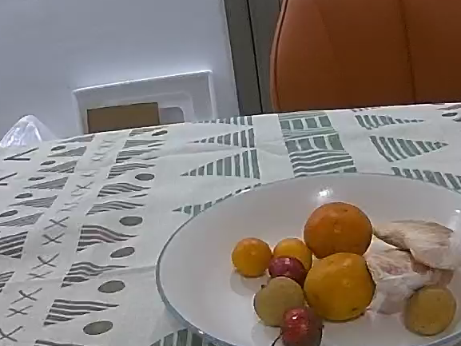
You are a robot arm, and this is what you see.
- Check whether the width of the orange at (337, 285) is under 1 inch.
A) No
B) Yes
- A
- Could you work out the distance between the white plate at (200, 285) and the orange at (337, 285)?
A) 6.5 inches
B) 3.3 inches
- B
